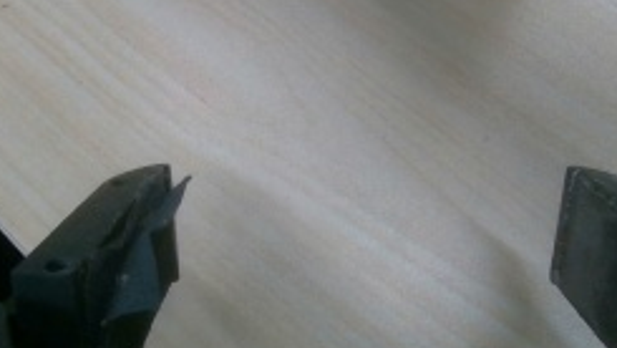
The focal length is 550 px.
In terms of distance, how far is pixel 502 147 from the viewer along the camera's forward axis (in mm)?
129

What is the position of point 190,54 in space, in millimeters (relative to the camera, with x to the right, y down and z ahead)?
(-31, -31, 142)

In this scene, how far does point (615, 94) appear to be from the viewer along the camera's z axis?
134mm

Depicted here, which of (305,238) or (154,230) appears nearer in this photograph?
(154,230)

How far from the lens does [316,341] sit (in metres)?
0.114

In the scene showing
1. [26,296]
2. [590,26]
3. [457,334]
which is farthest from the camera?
[590,26]

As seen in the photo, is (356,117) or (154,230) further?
(356,117)

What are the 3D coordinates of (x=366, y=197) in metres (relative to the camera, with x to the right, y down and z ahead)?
(0.013, 0.005, 0.125)

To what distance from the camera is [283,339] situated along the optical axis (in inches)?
4.49

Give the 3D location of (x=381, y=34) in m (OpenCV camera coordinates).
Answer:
(0.019, -0.037, 0.142)

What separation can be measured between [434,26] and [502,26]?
18 millimetres

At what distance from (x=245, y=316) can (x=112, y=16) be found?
88mm

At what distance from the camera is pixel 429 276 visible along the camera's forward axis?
0.387ft

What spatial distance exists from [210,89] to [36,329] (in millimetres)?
85

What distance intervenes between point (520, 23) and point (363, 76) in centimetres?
4.5

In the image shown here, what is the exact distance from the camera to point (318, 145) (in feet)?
0.429

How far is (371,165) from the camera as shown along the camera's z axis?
128 millimetres

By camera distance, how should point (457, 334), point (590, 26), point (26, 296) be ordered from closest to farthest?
1. point (26, 296)
2. point (457, 334)
3. point (590, 26)

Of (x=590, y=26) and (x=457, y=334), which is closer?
(x=457, y=334)

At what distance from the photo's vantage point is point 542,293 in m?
0.116

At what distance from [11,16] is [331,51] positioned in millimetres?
88

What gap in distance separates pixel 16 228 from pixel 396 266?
86 millimetres

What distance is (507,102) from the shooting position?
0.439ft
